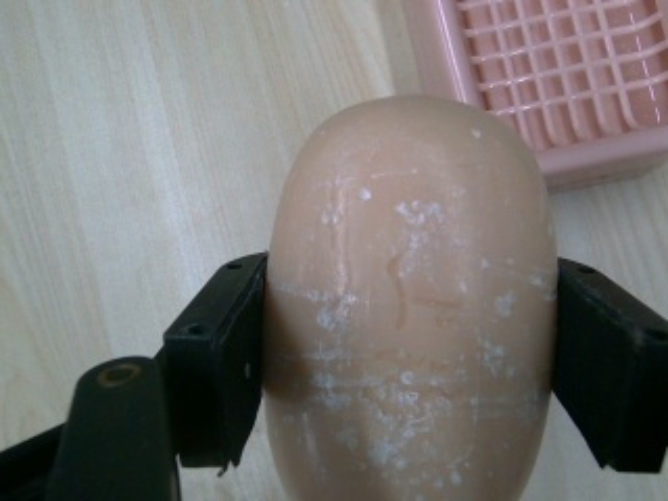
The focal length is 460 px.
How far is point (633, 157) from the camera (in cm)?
13.3
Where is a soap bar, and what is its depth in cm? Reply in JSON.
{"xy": [410, 301], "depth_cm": 7.0}
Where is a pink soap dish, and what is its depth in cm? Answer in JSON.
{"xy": [604, 76], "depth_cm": 14.9}
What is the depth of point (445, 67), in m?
0.14
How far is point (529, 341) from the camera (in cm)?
7.7
